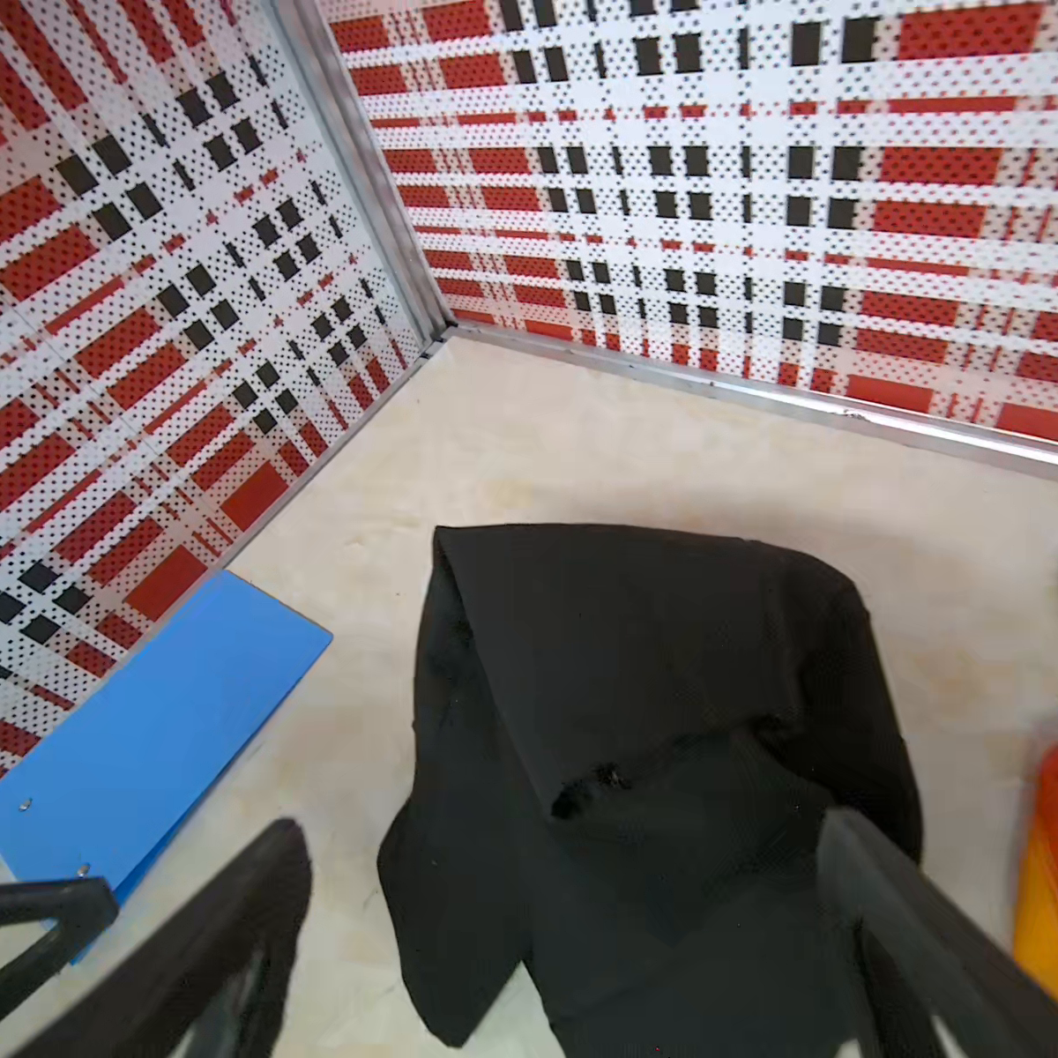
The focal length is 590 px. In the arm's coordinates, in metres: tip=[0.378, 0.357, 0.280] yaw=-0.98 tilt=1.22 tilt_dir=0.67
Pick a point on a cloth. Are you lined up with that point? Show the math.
Cloth: at (638, 697)
Going straight down, the gripper lands at: (664, 992)
Offset right in the picture ≈ 0.005 m (as if seen from straight overhead; perspective puts the point's pixel left of the landing spot)
Offset up in the picture ≈ 0.075 m
Picture right, in the arm's axes = (cos(yaw), sin(yaw)) = (cos(-0.98), sin(-0.98)) = (0.557, -0.830)
Picture up, in the arm's axes = (-sin(yaw), cos(yaw)) = (0.830, 0.557)
Move = offset right × picture right + offset up × picture up = 0.005 × (0.557, -0.830) + 0.075 × (0.830, 0.557) = (0.065, 0.038) m
New position = tip + move = (0.378, 0.357) + (0.065, 0.038) = (0.443, 0.395) m
Distance to move = √(0.065² + 0.038²) = 0.075 m
Lined up (within 0.02 m)? 0.075 ≥ 0.02, so no
